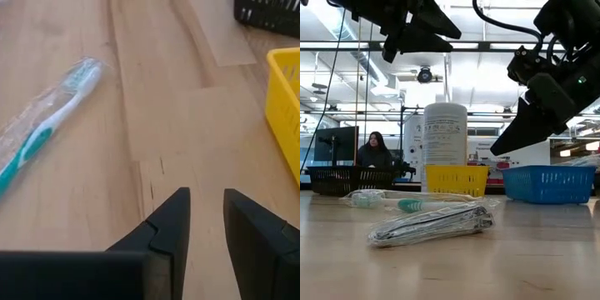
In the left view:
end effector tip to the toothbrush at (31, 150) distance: 146 mm
